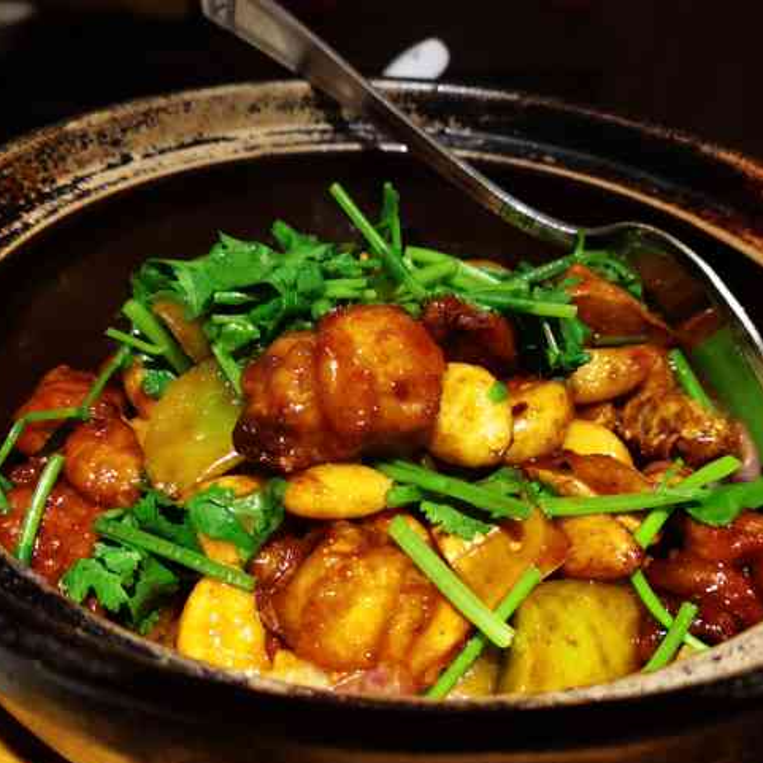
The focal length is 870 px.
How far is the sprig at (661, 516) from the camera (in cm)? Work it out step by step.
Opposite edges: (636, 542), (733, 456)
Real size ≈ 3.1 cm
Size in pixels = √((733 - 636)² + (542 - 456)²) = 130 px
Distance = focal length × real size / size in pixels = 870 × 3.1 / 130 = 20.7 cm
